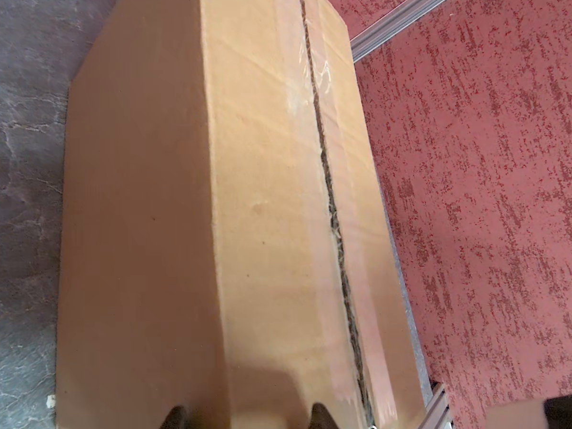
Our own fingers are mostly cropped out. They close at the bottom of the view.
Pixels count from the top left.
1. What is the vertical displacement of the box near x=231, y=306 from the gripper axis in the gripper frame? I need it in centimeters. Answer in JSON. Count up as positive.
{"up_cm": 3.1}
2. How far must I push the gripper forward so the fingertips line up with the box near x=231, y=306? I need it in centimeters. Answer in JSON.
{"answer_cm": 1.3}
